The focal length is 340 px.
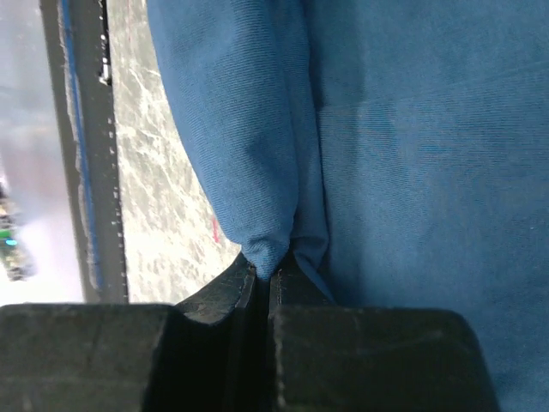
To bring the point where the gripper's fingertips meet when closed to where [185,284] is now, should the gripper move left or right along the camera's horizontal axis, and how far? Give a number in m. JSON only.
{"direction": "left", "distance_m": 0.064}

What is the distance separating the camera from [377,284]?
13.6 cm

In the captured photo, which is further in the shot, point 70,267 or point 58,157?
point 70,267

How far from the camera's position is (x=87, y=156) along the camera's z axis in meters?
0.316

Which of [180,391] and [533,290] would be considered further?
[533,290]

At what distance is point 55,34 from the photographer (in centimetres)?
29.9

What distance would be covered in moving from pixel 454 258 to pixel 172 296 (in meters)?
0.212

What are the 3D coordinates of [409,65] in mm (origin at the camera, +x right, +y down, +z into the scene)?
(42, -46, 111)

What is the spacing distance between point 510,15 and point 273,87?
0.235 feet

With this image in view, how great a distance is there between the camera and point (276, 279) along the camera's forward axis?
0.095 m

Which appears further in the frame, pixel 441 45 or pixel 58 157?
pixel 58 157

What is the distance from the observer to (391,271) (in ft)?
0.429

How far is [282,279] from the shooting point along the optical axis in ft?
0.315

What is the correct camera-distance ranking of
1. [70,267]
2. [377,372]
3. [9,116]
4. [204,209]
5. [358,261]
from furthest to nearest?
[9,116], [70,267], [204,209], [358,261], [377,372]

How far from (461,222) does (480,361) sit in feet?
0.297

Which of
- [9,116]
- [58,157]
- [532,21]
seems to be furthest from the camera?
[9,116]

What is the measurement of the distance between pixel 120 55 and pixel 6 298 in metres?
0.830

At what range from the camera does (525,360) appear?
0.107 meters

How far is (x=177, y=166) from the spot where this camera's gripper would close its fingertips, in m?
0.103

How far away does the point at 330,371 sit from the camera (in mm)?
30

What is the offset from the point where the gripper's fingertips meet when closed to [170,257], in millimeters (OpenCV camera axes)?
(-78, 21, 102)

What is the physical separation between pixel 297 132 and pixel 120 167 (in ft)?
0.655

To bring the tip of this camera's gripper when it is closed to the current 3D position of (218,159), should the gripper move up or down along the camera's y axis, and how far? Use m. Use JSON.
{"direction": "up", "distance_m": 0.035}

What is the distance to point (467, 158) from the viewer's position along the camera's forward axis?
10.6 centimetres

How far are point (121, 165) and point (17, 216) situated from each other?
48.8cm

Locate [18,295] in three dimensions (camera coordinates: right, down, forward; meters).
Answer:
(-0.623, 0.216, 0.790)

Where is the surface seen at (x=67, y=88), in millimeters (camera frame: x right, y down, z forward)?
(-194, -105, 302)
